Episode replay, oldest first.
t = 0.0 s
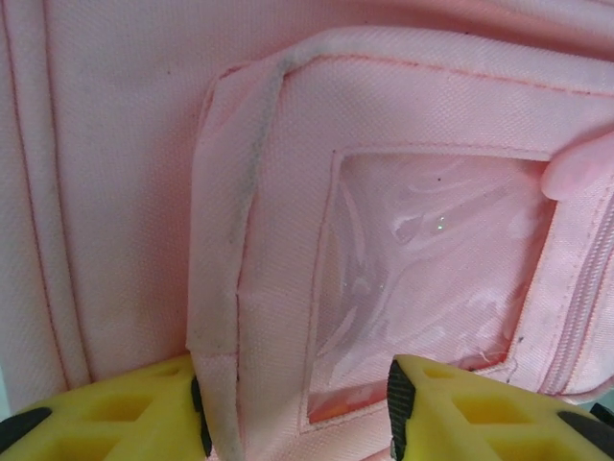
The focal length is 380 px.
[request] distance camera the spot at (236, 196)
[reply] 7 cm.
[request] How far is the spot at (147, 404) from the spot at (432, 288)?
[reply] 8 cm.
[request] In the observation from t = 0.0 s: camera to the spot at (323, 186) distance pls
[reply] 7 cm.
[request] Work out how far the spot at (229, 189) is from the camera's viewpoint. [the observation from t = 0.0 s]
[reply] 7 cm.
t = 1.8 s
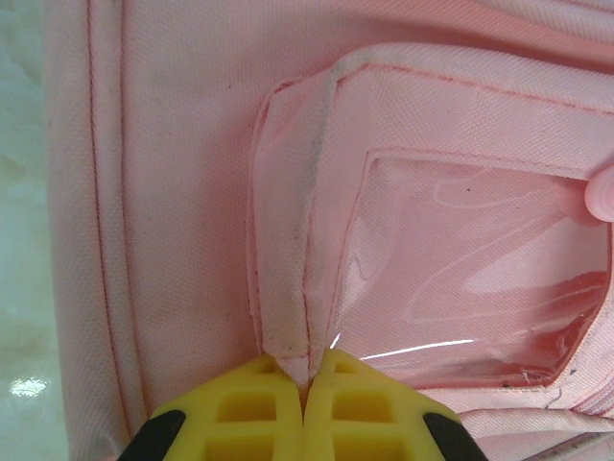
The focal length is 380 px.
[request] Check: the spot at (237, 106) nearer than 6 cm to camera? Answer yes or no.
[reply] No.
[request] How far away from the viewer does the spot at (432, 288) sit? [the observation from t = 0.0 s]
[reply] 11 cm.
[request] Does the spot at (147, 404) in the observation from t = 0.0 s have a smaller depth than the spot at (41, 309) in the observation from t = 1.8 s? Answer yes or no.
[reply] Yes.
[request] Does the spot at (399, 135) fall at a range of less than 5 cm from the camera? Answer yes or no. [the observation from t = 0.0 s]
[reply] No.
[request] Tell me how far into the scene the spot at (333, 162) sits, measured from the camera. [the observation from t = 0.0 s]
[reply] 7 cm.
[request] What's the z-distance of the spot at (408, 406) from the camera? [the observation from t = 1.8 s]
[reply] 7 cm.
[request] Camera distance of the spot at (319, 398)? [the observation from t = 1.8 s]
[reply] 7 cm.
